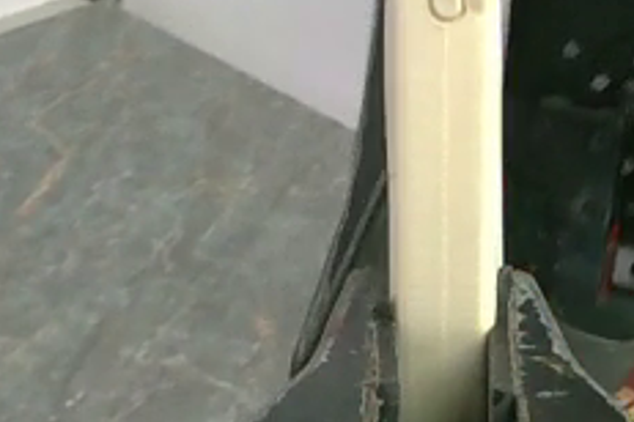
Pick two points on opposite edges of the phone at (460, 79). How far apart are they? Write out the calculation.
Real size ≈ 1.2 cm
Edges: (386, 81), (501, 79)
Size in pixels = √((501 − 386)² + (81 − 79)²) = 115 px
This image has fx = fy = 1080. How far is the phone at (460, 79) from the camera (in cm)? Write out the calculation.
Distance from the camera = focal length × real size ÷ size in pixels = 1080 × 1.2 ÷ 115 = 11.3 cm
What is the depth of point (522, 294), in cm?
13.4
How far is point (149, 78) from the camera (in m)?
0.861
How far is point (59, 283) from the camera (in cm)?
62.7
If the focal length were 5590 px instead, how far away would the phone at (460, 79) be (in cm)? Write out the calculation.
Distance from the camera = focal length × real size ÷ size in pixels = 5590 × 1.2 ÷ 115 = 58.3 cm
